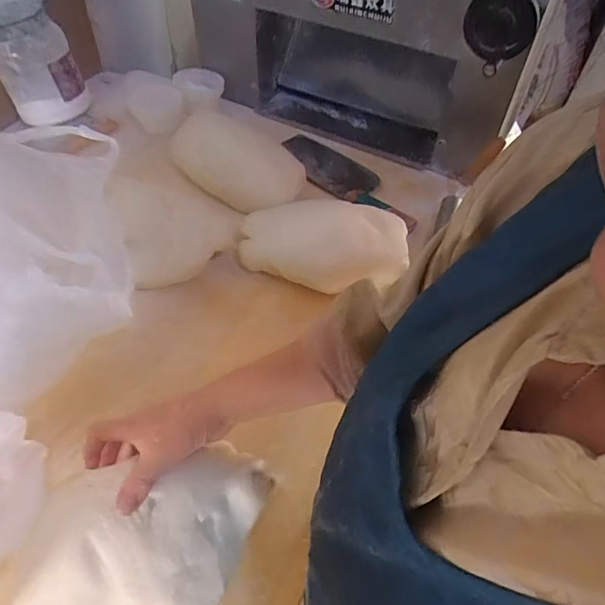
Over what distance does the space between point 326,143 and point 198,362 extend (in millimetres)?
471

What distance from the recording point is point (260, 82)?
893 millimetres

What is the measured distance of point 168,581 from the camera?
1.325 ft

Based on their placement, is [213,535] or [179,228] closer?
[213,535]

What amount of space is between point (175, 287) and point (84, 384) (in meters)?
0.173

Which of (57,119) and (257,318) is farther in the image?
(57,119)

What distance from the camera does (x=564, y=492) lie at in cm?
18.9

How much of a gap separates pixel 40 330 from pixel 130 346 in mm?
133

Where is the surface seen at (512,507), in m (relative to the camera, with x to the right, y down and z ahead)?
(0.085, 0.083, 0.202)

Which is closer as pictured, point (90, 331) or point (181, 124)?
point (90, 331)

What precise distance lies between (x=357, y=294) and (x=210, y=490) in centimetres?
21.9

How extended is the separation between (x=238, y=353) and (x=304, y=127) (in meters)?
0.479

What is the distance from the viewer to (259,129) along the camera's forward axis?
882 mm

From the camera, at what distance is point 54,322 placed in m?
0.485

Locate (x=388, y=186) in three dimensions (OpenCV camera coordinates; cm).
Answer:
(14.1, -19.0, 81.6)

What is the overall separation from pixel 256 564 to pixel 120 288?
31.2 cm

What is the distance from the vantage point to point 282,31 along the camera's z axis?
0.810 metres

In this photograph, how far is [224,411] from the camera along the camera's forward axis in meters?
0.442

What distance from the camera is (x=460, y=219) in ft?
1.024

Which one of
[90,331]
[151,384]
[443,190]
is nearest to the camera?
[90,331]

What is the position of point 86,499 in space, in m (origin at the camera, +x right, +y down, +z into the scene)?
(-0.182, 0.167, 0.422)

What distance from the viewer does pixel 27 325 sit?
48.3 cm

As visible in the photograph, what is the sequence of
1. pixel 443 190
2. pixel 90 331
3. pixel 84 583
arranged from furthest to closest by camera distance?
pixel 443 190
pixel 90 331
pixel 84 583
